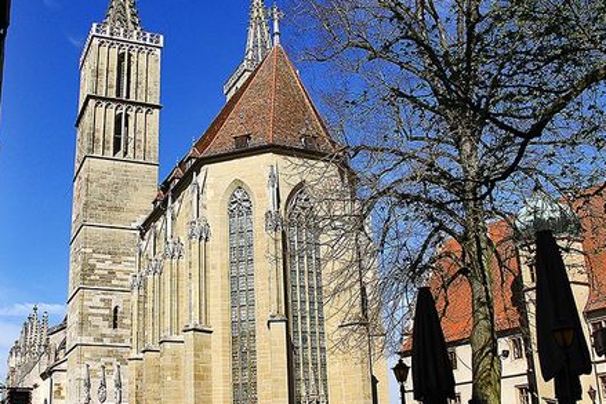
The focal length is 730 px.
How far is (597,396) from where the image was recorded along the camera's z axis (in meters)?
26.9

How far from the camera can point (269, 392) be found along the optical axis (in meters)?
23.6

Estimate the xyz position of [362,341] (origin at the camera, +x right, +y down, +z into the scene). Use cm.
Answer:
(122, 288, 1508)

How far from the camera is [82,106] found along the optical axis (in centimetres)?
4255

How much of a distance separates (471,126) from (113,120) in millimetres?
32487

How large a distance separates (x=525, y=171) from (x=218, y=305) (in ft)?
49.0

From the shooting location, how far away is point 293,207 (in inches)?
1031

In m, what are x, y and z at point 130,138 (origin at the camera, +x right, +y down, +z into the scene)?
(-9.96, -3.67, 41.55)

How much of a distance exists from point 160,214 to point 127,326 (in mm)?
7866

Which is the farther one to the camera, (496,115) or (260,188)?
(260,188)

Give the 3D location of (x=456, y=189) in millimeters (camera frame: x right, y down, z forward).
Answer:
(2602, -210, 12560)

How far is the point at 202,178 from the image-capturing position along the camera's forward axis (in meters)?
26.8

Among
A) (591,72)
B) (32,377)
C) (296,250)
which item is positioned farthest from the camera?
(32,377)

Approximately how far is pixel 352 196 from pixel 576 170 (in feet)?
13.7

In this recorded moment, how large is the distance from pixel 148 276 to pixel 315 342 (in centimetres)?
1065

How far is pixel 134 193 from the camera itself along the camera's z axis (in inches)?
1603

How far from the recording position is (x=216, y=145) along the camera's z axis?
90.3 ft

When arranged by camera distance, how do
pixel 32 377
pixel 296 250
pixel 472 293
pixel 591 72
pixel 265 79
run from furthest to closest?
pixel 32 377
pixel 265 79
pixel 296 250
pixel 472 293
pixel 591 72

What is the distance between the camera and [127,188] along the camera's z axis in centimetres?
4061

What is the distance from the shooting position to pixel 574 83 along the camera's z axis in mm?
10413

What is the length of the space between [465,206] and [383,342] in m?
3.84

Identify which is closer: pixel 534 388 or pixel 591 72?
pixel 591 72

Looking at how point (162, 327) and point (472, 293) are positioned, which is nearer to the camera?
point (472, 293)
